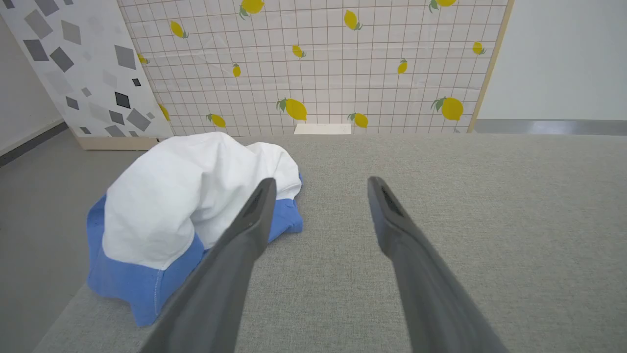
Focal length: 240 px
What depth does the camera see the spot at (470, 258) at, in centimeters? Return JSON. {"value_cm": 22.9}
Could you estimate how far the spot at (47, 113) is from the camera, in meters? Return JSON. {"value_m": 1.354}
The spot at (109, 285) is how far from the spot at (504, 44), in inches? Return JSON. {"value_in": 51.8}
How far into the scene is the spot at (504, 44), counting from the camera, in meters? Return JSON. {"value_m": 0.918}
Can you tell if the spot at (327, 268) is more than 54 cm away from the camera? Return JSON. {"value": false}
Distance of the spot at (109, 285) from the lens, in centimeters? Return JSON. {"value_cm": 20.9}
